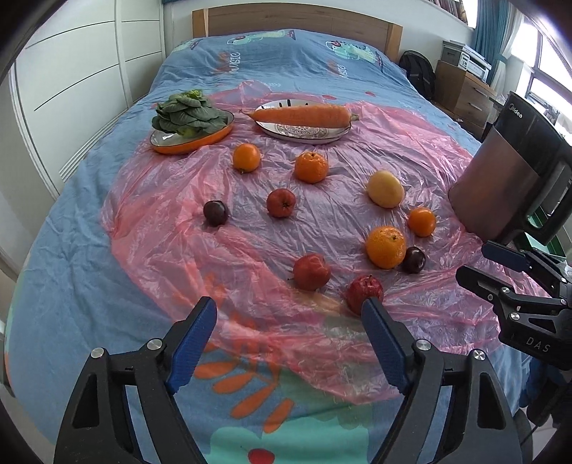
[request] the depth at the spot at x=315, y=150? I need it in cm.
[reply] 33 cm from the camera.
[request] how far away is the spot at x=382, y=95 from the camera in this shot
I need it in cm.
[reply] The camera is 68 cm from the spot at x=382, y=95.
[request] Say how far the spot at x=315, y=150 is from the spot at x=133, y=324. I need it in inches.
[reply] I'd say 14 in.
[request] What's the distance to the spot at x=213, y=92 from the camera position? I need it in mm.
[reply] Close to 547 mm.
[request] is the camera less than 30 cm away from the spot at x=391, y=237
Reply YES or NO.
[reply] YES
